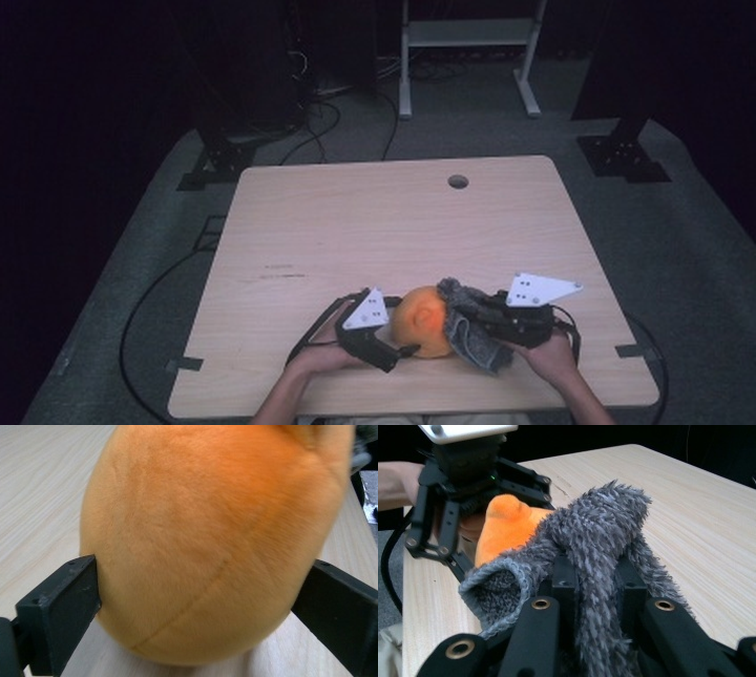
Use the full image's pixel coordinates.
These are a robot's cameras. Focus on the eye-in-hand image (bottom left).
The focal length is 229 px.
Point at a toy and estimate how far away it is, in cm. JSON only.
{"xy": [202, 546], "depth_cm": 6.9}
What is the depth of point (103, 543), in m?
0.087
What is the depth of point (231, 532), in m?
0.066
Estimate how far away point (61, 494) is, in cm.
25.1
